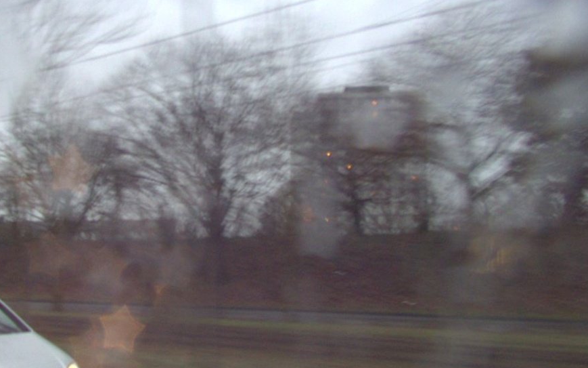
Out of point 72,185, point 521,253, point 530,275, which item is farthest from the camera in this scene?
point 521,253

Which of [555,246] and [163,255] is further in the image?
[163,255]

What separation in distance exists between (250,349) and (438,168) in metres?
28.4

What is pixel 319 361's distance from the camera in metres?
9.38

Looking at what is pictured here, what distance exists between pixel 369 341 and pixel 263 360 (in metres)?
3.66

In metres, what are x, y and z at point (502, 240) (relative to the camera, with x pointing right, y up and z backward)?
(9.45, -2.67, -34.19)

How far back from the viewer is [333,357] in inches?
390

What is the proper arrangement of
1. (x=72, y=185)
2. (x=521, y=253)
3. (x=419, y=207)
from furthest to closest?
1. (x=419, y=207)
2. (x=521, y=253)
3. (x=72, y=185)

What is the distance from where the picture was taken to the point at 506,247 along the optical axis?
109 feet

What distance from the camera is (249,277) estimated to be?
35914 mm

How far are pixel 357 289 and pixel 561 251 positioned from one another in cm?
858

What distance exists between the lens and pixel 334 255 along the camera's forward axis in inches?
1427

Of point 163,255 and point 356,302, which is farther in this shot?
point 163,255

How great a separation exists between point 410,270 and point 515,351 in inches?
861

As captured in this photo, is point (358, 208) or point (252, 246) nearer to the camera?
point (252, 246)

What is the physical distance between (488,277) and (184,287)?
1477 centimetres

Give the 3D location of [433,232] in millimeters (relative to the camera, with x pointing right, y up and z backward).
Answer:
(6902, -2495, -36732)

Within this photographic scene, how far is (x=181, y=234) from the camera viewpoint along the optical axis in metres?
46.0

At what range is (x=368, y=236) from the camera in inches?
1500

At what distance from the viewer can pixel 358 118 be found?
2715 cm

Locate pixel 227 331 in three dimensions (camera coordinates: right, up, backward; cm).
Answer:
(-143, -314, -1473)

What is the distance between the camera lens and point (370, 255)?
1404 inches

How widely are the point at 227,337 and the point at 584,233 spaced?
79.4ft
